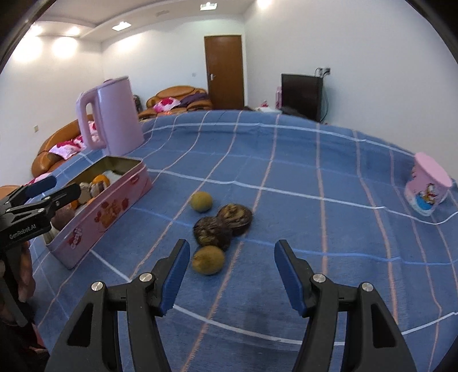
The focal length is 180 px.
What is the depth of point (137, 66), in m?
2.844
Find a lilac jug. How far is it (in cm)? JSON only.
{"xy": [118, 127], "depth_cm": 36.6}
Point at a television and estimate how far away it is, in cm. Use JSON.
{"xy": [301, 91], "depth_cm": 140.1}
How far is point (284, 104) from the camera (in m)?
1.840
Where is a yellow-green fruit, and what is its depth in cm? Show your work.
Location: (209, 259)
Edge pixels: (208, 245), (208, 275)
Size in pixels = 275 - 245 = 30 px
Real size ≈ 2.6 cm
Depth = focal length · real size / size in pixels = 180 · 2.6 / 30 = 15.6 cm
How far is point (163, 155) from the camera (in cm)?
36.1
